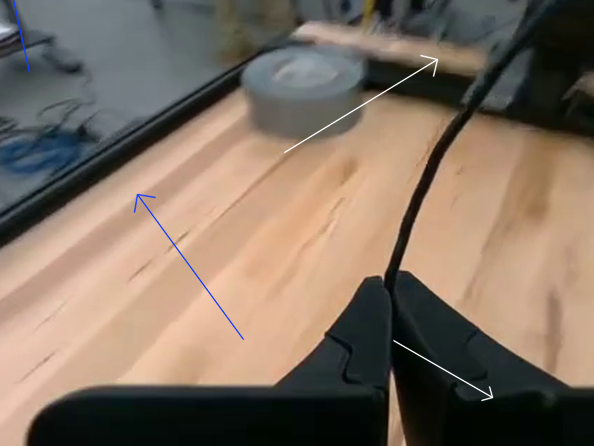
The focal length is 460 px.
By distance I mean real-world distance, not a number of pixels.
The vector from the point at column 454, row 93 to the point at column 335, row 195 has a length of 22 cm.
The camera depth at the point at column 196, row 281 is 36 cm.
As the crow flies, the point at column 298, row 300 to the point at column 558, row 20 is 36 cm.
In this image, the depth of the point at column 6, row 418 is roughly 29 cm.
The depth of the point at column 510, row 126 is 49 cm.
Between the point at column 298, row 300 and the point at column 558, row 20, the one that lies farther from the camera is the point at column 558, row 20.
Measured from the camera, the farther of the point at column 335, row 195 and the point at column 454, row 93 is the point at column 454, row 93.
